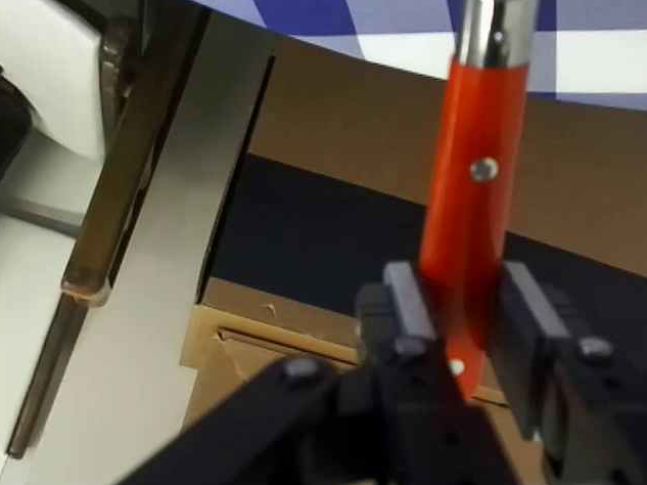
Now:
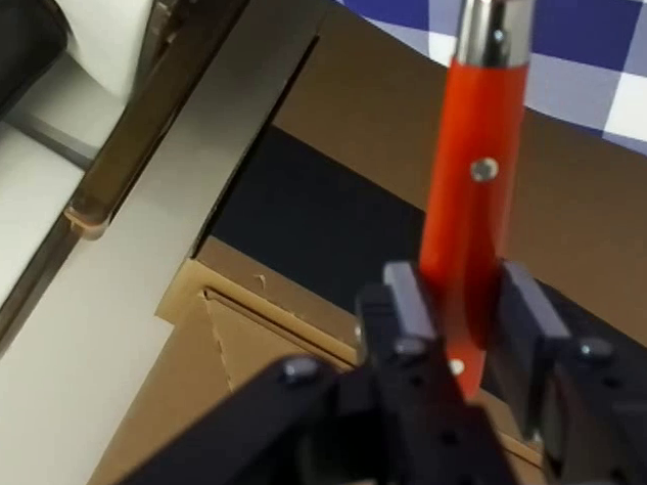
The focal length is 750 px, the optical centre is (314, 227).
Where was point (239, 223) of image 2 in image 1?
[237, 257]
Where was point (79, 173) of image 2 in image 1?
[71, 244]
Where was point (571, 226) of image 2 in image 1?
[567, 184]
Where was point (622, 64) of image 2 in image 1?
[555, 24]
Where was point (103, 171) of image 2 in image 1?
[89, 238]
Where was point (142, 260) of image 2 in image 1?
[154, 314]
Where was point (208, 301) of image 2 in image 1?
[224, 341]
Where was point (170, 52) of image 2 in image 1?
[129, 106]
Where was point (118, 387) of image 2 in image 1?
[158, 445]
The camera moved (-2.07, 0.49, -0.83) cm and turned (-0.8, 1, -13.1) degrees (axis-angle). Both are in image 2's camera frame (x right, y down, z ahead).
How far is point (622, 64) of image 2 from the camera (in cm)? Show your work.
In image 1: (555, 24)
Lens distortion: small
With the camera's turn undone = (555, 24) rotated by (0.8, -1, 13.1) degrees = (582, 72)
Shift in x = 582 - 622 = -40 px
Pixels from centre = 582 - 314 = 268 px
Depth = (focal length * move right - pixels from centre * move ahead) / shift = (750 * (-2.07) - 268 * (-0.83)) / (-40) = (-1552.5 - (-222.44)) / (-40) = -1330.06 / (-40) = 33.3 cm
